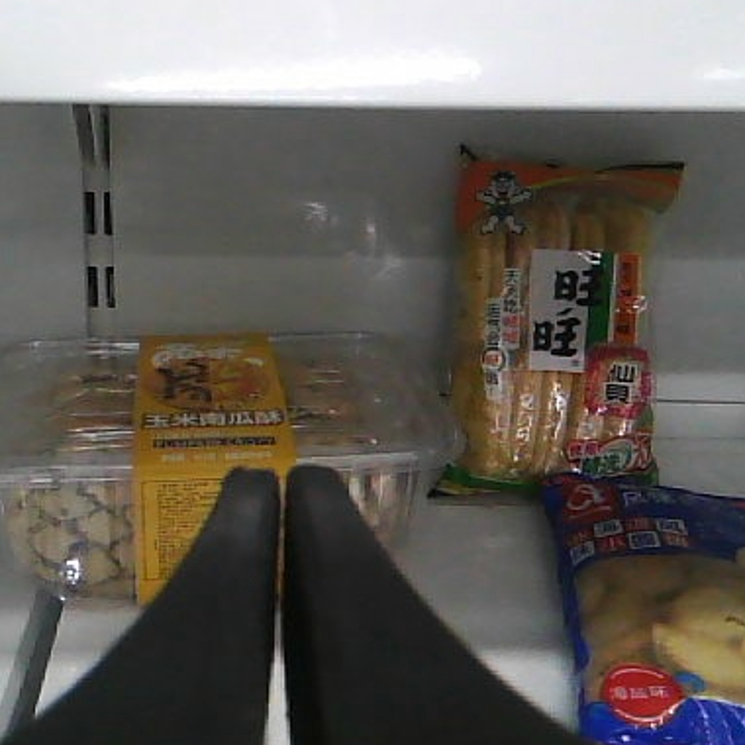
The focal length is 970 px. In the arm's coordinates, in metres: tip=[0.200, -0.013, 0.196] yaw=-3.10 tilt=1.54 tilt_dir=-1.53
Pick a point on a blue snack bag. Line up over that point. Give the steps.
Blue snack bag: pixel (693, 622)
Going straight down, the gripper lands: below the image
Error right in the image ~ 0.185 m
Error up in the image ~ 0.231 m
Image right, in the arm's axes = (cos(yaw), sin(yaw)) = (cos(-3.10), sin(-3.10)) = (-0.999, -0.042)
Image up, in the arm's axes = (-sin(yaw), cos(yaw)) = (0.042, -0.999)
Move = error right * image right + error up * image up = 0.185 * (-0.999, -0.042) + 0.231 * (0.042, -0.999) = (-0.175, -0.239) m
New position = tip + move = (0.200, -0.013) + (-0.175, -0.239) = (0.025, -0.252) m
Length of the move = sqrt((-0.175)**2 + (-0.239)**2) = 0.296 m
Already lined up (within 0.02 m)? 0.296 >= 0.02, so no
